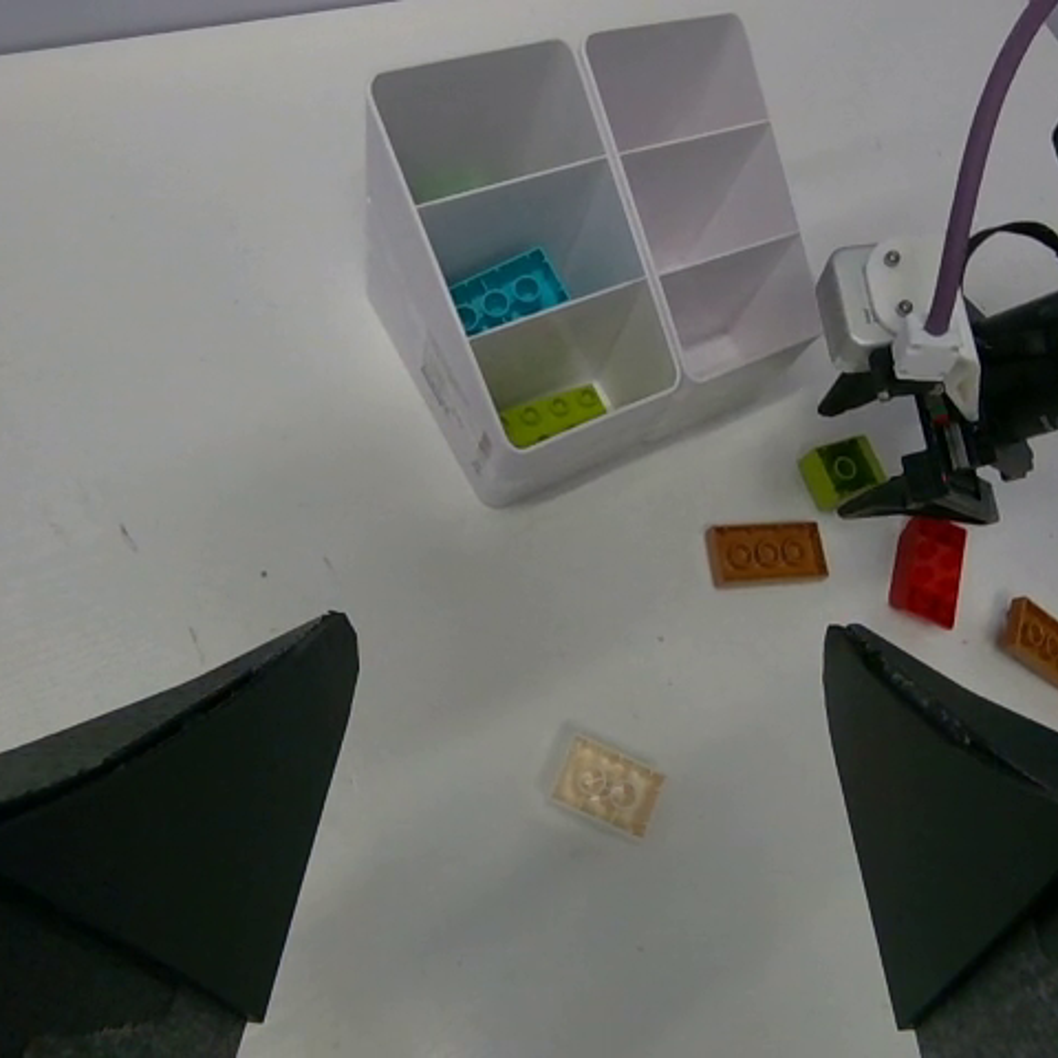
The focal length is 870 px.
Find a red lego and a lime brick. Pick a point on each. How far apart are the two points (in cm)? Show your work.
Red lego: pixel (924, 589), depth ≈ 47.2 cm
Lime brick: pixel (840, 468), depth ≈ 49.2 cm
Offset in the image plane ≈ 7.9 cm
Depth offset = 49.2 − 47.2 = 2.0 cm
Straight-line distance = √(offset in the image plane² + depth offset²) = √(7.9² + 2.0²) = 8.1 cm
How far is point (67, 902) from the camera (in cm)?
7.5
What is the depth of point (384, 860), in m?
0.363
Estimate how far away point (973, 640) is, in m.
0.493
